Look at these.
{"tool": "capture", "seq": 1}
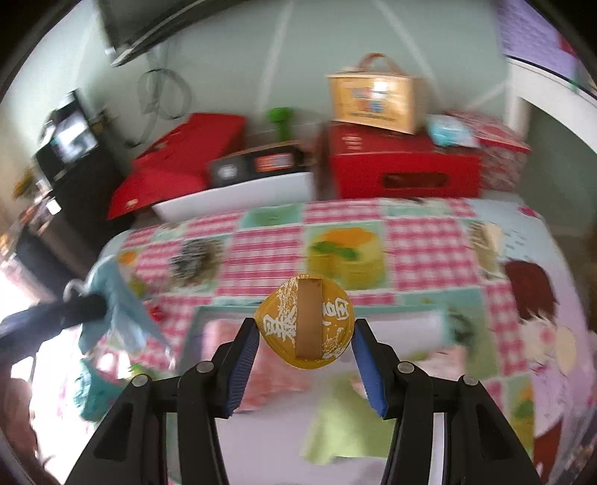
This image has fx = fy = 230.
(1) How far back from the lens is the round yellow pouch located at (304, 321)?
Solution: 11.1 centimetres
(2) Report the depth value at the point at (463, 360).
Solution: 14.8 centimetres
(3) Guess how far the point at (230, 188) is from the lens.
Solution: 43.0 centimetres
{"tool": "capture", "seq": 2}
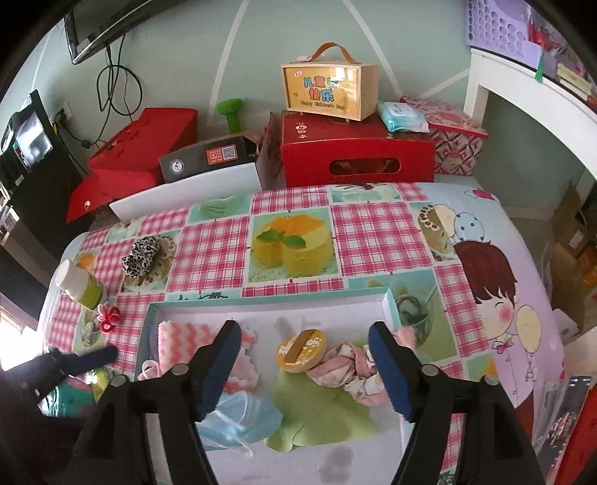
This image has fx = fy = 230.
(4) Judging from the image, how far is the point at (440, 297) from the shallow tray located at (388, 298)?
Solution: 7.8 centimetres
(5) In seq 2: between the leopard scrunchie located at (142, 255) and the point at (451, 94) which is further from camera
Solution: The point at (451, 94)
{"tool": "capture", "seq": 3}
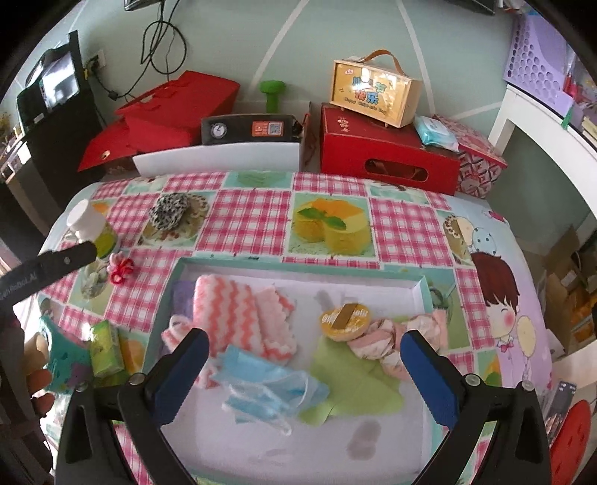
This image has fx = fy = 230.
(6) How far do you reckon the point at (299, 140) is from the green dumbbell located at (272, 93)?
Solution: 26.3 centimetres
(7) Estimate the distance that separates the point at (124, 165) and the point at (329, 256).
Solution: 73.2 centimetres
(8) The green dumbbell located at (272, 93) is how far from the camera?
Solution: 49.5 centimetres
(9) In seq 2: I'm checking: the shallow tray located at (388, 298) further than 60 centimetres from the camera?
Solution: No
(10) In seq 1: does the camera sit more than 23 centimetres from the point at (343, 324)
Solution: No
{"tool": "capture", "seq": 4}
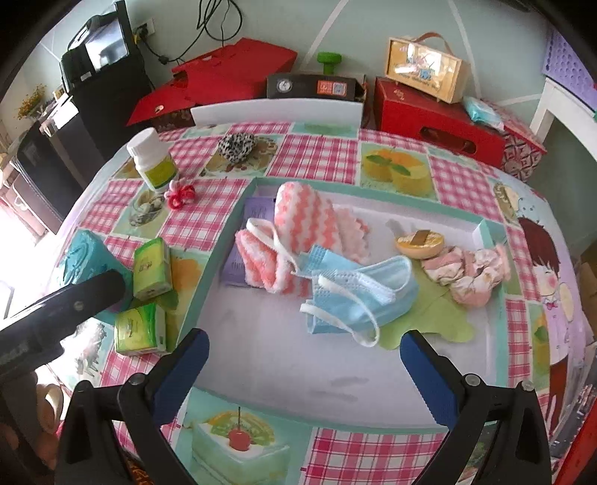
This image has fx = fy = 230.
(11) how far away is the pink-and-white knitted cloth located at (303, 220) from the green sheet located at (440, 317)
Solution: 14.6 centimetres
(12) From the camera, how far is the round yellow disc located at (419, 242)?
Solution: 19.4 centimetres
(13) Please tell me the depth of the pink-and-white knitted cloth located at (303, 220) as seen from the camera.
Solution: 19.3 centimetres
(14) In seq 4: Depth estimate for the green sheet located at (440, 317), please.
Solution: 16.7 centimetres
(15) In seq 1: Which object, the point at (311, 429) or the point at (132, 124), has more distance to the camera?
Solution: The point at (132, 124)
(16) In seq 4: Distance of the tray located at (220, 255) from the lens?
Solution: 21.5 centimetres
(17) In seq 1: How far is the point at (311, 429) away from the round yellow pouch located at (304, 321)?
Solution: 14.9 centimetres
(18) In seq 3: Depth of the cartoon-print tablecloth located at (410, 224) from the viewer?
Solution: 32.2 centimetres
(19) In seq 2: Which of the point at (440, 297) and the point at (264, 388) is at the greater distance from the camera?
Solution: The point at (440, 297)
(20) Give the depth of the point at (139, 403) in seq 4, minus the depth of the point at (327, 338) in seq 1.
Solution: -5.9 centimetres
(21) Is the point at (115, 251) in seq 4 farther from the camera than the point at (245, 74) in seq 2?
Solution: No
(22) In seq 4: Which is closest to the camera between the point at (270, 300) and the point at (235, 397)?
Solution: The point at (235, 397)
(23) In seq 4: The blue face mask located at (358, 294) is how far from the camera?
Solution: 14.8 centimetres
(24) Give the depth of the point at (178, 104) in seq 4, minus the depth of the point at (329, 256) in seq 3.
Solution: 15.0 centimetres
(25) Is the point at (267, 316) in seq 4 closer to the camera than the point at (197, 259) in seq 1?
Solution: Yes
